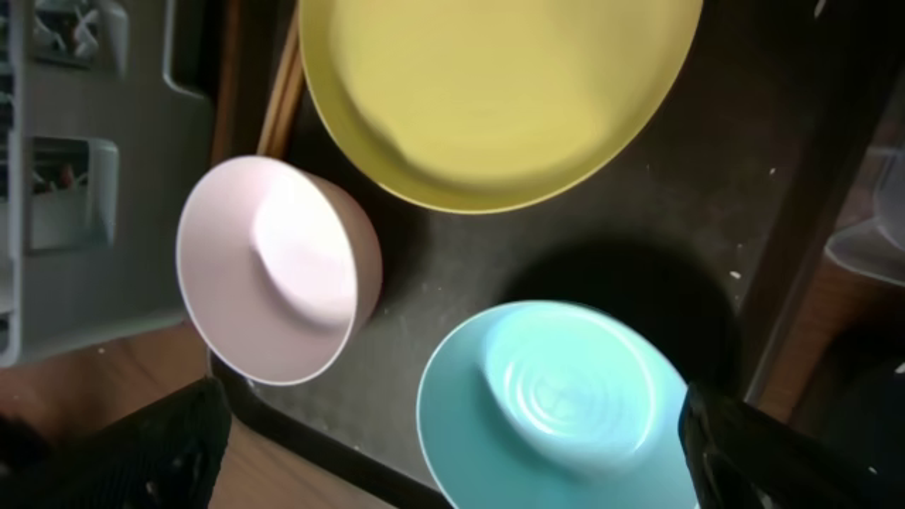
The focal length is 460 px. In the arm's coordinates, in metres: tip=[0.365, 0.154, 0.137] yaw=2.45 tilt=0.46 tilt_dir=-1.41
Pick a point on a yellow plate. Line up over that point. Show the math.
Yellow plate: pixel (652, 54)
Where the gripper would land: (538, 306)
Offset right in the image ≈ 0.040 m
Offset up in the image ≈ 0.105 m
Image right, in the arm's axes = (cos(yaw), sin(yaw)) = (cos(2.45), sin(2.45)) = (-0.770, 0.638)
Image up, in the arm's axes = (-sin(yaw), cos(yaw)) = (-0.638, -0.770)
Move = offset right * image right + offset up * image up = 0.040 * (-0.770, 0.638) + 0.105 * (-0.638, -0.770) = (-0.098, -0.055) m
New position = tip + move = (0.365, 0.154) + (-0.098, -0.055) = (0.267, 0.099) m
Length of the move = sqrt((-0.098)^2 + (-0.055)^2) = 0.112 m
Lined up already (within 0.02 m)? 0.112 >= 0.02, so no
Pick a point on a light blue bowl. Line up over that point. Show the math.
Light blue bowl: pixel (552, 390)
Where the gripper would land: (538, 306)
Offset right in the image ≈ 0.002 m
Offset up in the image ≈ -0.053 m
Image right, in the arm's axes = (cos(yaw), sin(yaw)) = (cos(2.45), sin(2.45)) = (-0.770, 0.638)
Image up, in the arm's axes = (-sin(yaw), cos(yaw)) = (-0.638, -0.770)
Move = offset right * image right + offset up * image up = 0.002 * (-0.770, 0.638) + (-0.053) * (-0.638, -0.770) = (0.032, 0.042) m
New position = tip + move = (0.365, 0.154) + (0.032, 0.042) = (0.397, 0.196) m
Length of the move = sqrt(0.032^2 + 0.042^2) = 0.053 m
Lined up already (within 0.02 m)? 0.053 >= 0.02, so no
